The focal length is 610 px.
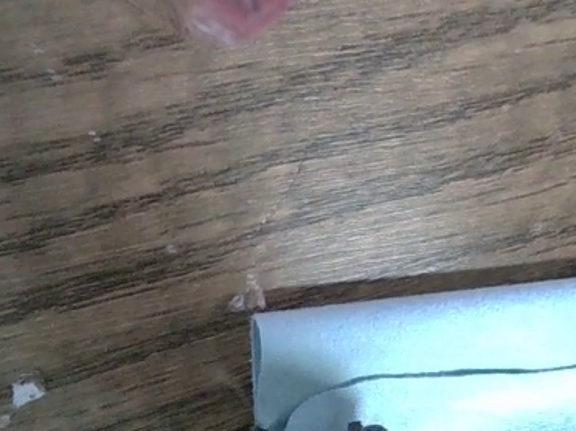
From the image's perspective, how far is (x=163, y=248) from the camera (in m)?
0.09

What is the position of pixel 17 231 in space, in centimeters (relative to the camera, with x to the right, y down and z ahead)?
(-3.5, 0.2, 7.9)

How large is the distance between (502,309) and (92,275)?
64mm

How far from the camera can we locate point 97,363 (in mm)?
86

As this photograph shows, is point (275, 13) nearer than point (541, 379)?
Yes

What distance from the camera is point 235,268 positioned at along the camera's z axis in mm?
88

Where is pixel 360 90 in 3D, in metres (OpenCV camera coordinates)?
(0.010, -0.018, 0.087)

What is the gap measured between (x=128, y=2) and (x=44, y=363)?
0.05m

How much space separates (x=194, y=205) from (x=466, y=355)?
0.167 ft

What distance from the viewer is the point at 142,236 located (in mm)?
84

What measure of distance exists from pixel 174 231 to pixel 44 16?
0.103 ft

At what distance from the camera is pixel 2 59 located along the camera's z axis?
0.246 feet

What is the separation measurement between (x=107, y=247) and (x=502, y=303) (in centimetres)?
6.2

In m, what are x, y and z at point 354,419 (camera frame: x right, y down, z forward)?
(0.011, 0.033, 0.096)

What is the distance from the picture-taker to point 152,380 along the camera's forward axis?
0.09m

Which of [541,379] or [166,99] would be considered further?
[541,379]

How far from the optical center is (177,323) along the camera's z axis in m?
0.09

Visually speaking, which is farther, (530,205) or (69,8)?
(530,205)

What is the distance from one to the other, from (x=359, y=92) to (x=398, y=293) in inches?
1.26

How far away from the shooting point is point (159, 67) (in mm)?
80

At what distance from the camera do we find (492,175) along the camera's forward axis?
0.314 ft
